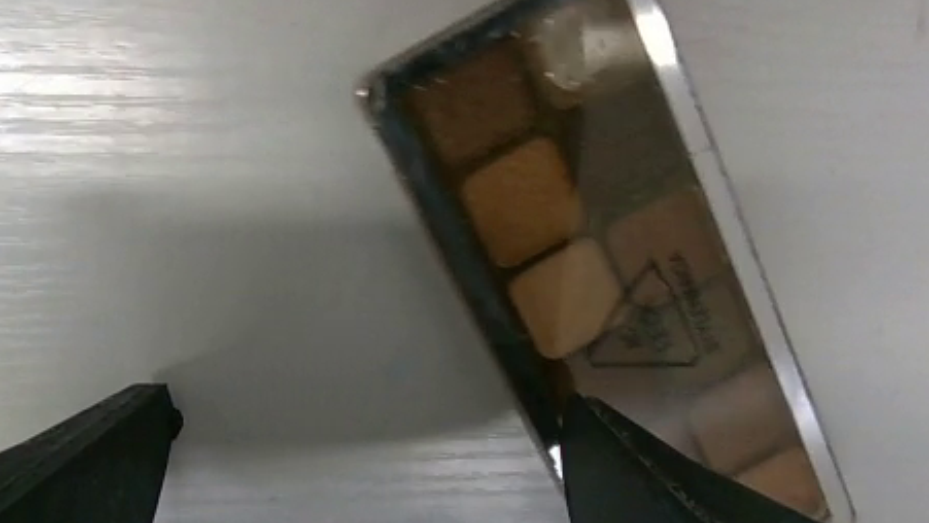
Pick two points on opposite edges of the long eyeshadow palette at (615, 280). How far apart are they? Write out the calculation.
True size ≈ 4.6 cm
Edge pixels: (485, 334), (742, 228)
Size in pixels = √((742 - 485)² + (334 - 228)²) = 278 px
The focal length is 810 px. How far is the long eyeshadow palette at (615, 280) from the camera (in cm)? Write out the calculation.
Depth = focal length × true size / size in pixels = 810 × 4.6 / 278 = 13.4 cm
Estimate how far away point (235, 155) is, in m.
0.126
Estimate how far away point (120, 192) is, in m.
0.126
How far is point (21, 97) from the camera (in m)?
0.121
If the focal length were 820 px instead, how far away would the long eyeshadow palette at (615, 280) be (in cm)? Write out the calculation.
Depth = focal length × true size / size in pixels = 820 × 4.6 / 278 = 13.6 cm
